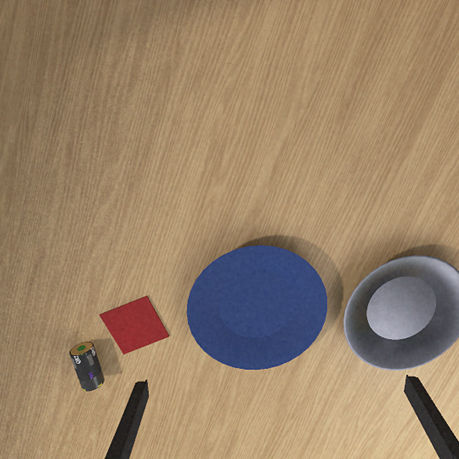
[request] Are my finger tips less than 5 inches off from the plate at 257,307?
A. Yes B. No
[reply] B. No
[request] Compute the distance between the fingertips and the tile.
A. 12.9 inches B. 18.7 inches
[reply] A. 12.9 inches
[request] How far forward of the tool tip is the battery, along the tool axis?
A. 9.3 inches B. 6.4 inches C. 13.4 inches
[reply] A. 9.3 inches
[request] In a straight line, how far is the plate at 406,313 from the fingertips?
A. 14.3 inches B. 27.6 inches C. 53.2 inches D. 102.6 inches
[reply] A. 14.3 inches
